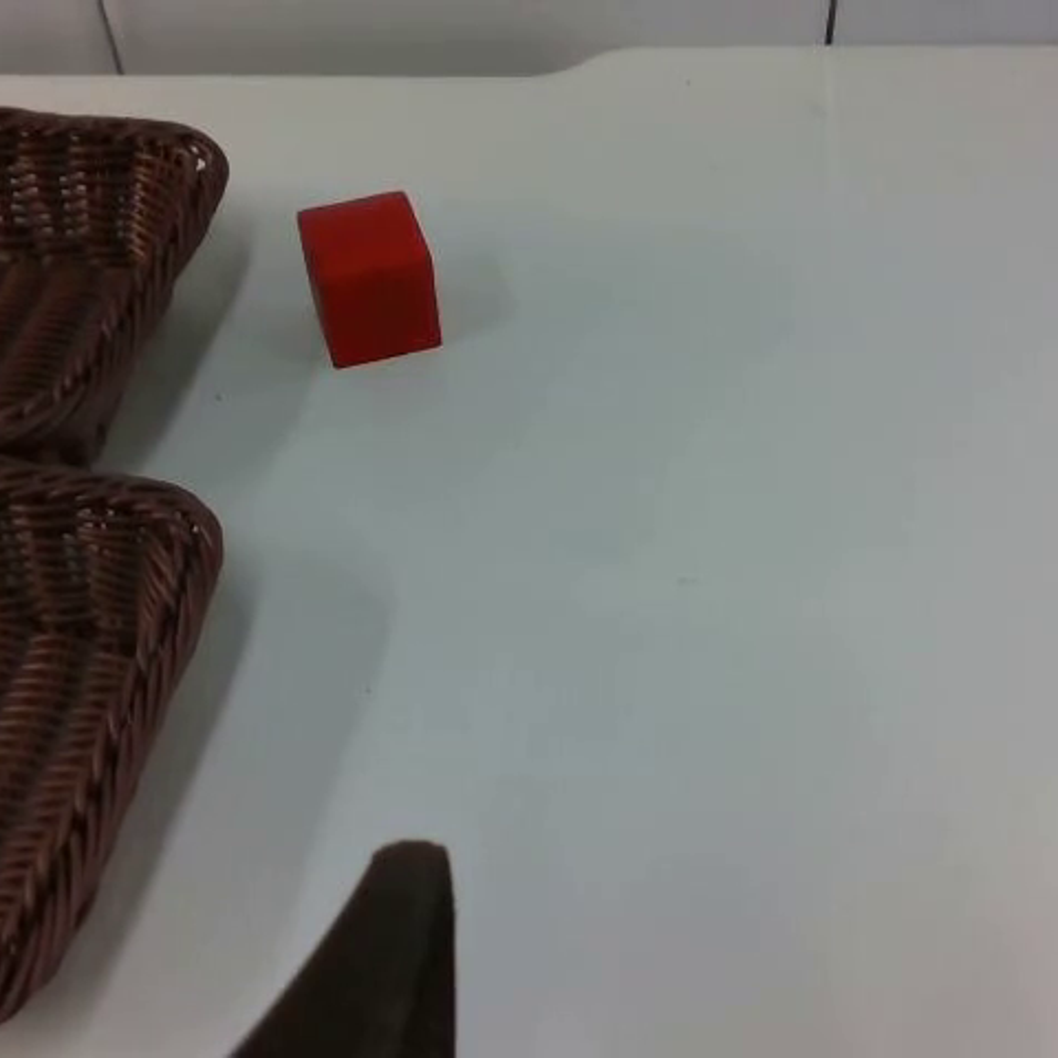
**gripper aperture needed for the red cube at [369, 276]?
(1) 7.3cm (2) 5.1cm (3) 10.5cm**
2

